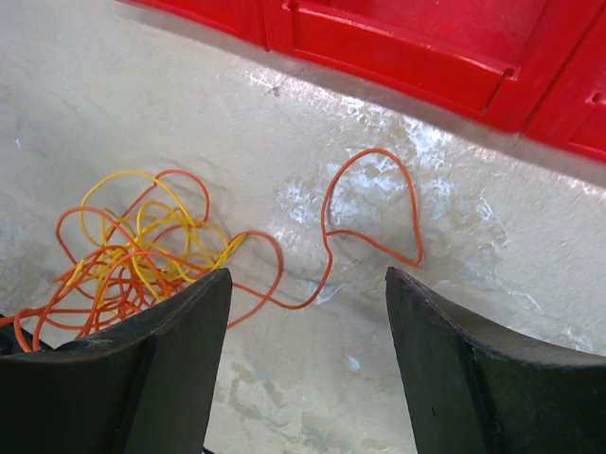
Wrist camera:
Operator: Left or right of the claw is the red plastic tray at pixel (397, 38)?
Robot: right
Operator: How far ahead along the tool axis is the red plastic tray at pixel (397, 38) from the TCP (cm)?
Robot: 7.2 cm
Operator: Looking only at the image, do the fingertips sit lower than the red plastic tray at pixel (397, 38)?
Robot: yes
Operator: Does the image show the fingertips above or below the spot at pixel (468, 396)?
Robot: above
